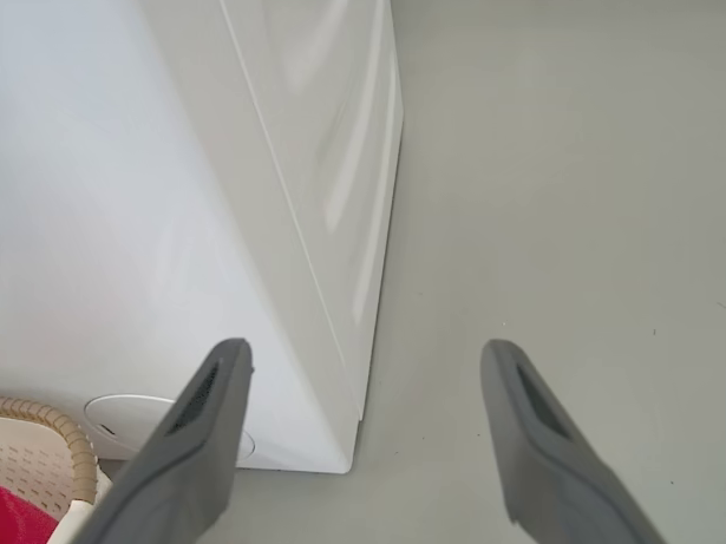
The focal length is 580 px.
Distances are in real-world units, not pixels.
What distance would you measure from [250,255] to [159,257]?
3.7 cm

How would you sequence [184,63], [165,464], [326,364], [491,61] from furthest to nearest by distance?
[491,61], [326,364], [184,63], [165,464]

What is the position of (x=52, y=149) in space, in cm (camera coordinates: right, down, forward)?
(-10.5, -4.1, 19.5)

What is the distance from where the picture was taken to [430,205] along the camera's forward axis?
58.3 centimetres

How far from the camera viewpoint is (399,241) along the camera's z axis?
0.55m

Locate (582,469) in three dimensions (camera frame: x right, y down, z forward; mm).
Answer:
(29, 26, 76)

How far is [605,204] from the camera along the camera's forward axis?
0.54 metres

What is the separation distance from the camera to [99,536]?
0.213 feet

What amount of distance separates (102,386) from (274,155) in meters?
0.17

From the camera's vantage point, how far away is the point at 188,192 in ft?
0.66

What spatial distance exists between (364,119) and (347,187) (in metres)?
0.08

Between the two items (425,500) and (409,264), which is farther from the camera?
(409,264)

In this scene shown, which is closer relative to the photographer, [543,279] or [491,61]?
[543,279]

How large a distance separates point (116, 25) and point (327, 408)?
228 millimetres

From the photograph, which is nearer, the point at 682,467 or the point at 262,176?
the point at 262,176

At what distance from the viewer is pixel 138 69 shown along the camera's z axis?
0.551 ft

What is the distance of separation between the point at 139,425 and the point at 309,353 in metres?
0.14

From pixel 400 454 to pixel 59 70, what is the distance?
12.92 inches

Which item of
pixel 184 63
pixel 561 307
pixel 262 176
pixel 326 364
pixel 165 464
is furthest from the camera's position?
pixel 561 307

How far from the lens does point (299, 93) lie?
0.29 m

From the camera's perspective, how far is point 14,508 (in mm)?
333

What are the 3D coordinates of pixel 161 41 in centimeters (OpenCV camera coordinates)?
(-5.8, -6.5, 16.8)

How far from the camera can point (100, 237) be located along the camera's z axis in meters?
0.23
